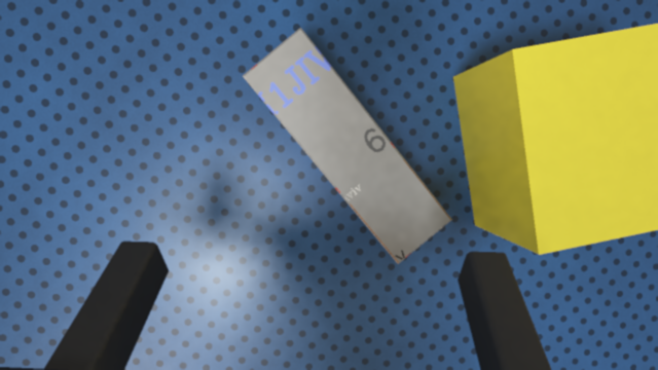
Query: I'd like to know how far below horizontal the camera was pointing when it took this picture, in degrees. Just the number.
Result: 83
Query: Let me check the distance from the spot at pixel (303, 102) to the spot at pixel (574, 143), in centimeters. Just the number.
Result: 10.4
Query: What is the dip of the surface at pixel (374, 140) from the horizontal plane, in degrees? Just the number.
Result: 0
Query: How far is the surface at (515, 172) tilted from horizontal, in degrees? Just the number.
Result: 90
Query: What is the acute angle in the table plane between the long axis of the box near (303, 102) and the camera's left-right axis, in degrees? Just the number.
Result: 51
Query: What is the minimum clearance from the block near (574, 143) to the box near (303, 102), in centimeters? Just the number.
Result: 2.1
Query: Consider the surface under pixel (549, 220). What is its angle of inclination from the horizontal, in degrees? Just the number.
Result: 0
